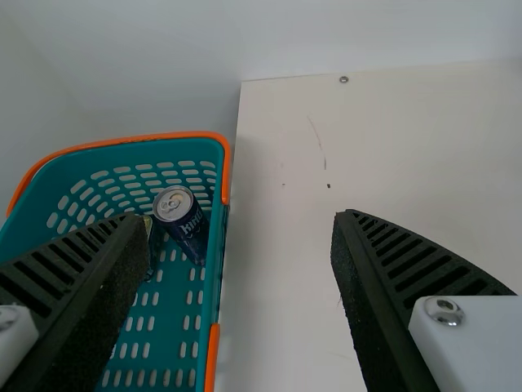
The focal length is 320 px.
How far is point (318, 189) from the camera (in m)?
0.41
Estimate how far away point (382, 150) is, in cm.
42.7
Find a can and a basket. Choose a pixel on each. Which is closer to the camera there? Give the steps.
Can: pixel (178, 212), depth ≈ 40.3 cm
Basket: pixel (84, 184), depth ≈ 47.7 cm
Comparison: 40.3 < 47.7
Answer: can
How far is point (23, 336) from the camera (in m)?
0.06
